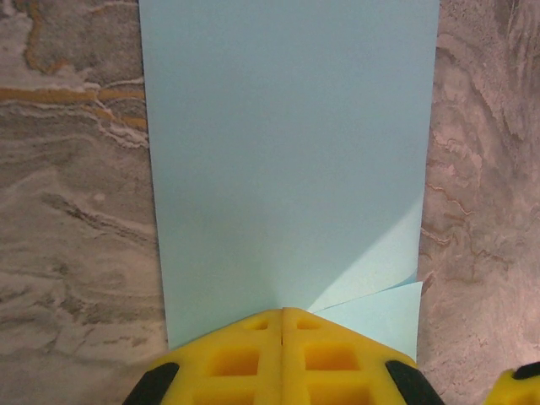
### What's the distance to pixel <150, 233> from the camera position? Use m.
0.071

### Give me the depth of pixel <352, 249>. Use m.
0.112

### Measure pixel <352, 249> to pixel <176, 216>, straight line. Use m.
0.063

### which is deeper pixel <282, 364> or pixel <296, 137>
pixel <296, 137>

### Is distance camera to pixel <176, 216> smaller than 0.039 m? Answer yes or no.
No

